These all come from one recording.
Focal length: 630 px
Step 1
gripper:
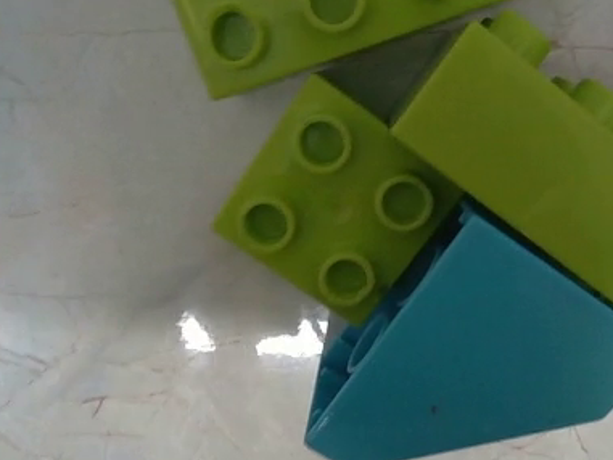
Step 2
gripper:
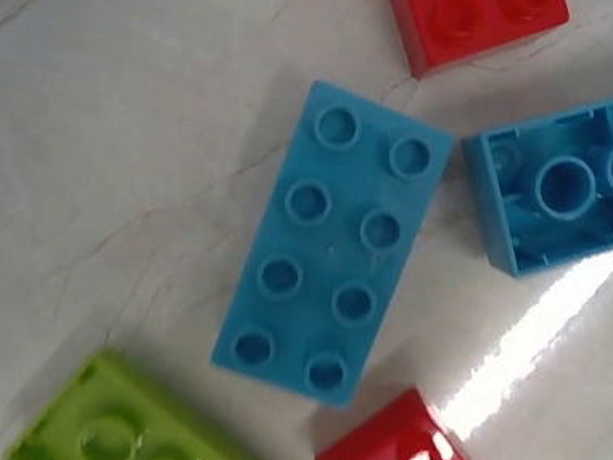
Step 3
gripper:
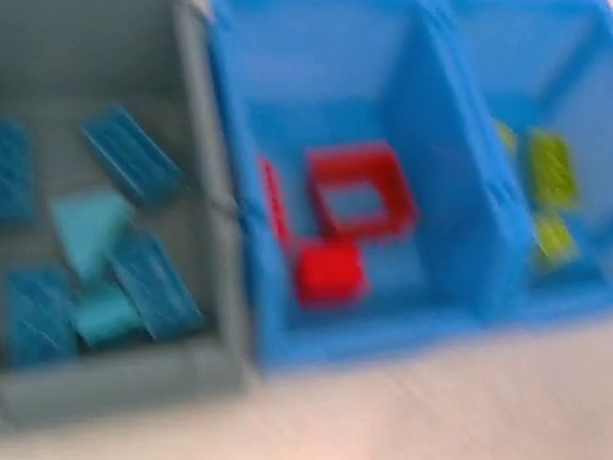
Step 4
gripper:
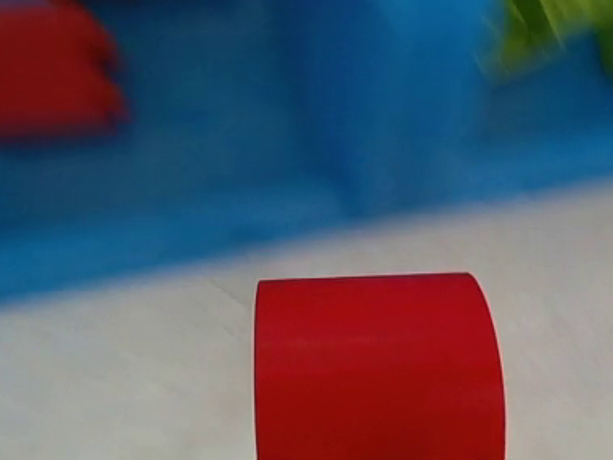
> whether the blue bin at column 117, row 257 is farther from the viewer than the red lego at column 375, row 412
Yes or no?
Yes.
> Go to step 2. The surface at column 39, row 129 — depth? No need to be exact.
0.15 meters.
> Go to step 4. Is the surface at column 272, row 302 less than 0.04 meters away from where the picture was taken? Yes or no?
No.
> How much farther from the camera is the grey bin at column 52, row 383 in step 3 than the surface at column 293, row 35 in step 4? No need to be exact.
0.11 meters.
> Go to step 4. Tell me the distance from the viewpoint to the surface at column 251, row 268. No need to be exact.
0.22 meters.
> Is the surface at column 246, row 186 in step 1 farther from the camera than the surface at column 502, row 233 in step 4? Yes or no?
No.
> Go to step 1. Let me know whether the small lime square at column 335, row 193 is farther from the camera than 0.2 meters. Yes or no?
No.
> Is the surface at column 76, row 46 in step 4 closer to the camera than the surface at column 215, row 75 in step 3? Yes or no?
Yes.
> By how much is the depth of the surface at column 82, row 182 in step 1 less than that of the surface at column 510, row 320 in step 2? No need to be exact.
0.02 meters.
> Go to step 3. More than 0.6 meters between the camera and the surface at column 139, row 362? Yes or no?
No.
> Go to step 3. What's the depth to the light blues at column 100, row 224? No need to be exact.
0.40 meters.
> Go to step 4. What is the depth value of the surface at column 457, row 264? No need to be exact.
0.23 meters.
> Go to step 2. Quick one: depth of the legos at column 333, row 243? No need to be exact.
0.13 meters.
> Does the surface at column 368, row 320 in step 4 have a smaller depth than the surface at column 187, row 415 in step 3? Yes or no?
Yes.
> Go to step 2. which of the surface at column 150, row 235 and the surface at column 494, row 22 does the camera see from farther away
The surface at column 150, row 235.
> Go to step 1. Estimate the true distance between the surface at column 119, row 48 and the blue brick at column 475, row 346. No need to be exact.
0.08 meters.
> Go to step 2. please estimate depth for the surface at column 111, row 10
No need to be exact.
0.15 meters.
